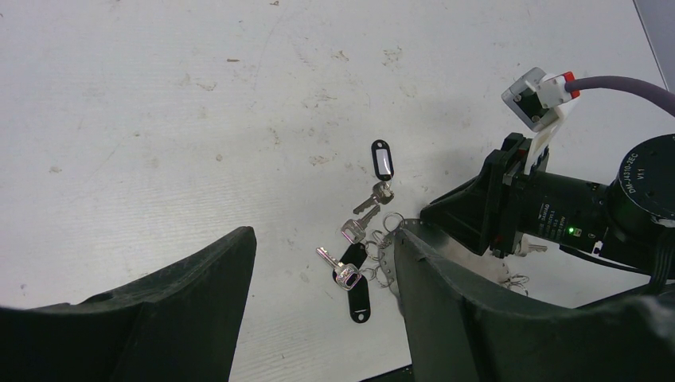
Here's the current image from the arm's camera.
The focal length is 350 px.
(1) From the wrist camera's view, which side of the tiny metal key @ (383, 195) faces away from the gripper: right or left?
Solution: right
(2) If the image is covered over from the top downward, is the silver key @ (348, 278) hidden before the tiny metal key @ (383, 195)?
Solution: no
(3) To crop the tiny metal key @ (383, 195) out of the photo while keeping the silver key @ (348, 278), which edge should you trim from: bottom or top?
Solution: top
